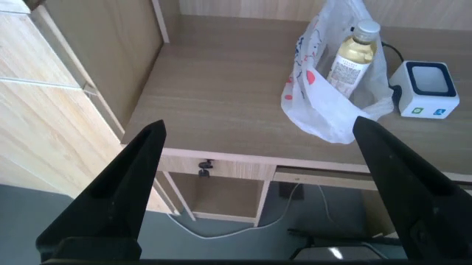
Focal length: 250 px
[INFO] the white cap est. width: 3.5 cm
